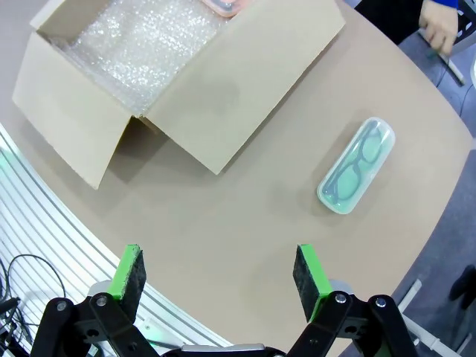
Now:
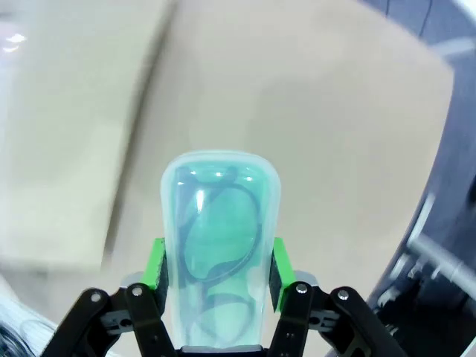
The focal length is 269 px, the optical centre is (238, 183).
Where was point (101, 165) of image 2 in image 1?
[271, 93]
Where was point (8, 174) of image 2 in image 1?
[215, 53]
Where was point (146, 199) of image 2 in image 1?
[279, 136]
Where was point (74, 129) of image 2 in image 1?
[270, 59]
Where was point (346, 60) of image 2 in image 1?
[416, 104]
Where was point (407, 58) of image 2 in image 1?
[448, 117]
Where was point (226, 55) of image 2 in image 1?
[356, 73]
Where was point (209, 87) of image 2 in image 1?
[343, 85]
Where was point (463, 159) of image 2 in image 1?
[454, 257]
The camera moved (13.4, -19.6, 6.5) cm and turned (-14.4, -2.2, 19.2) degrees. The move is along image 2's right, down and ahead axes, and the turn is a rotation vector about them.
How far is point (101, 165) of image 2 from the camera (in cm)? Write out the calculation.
Same point in image 1: (271, 93)
Lens distortion: too large to triangulate
Depth by eye ≈ 24.1 cm
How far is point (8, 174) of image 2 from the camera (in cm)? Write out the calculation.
Same point in image 1: (215, 53)
Lens distortion: too large to triangulate
Depth by eye ≈ 18.4 cm
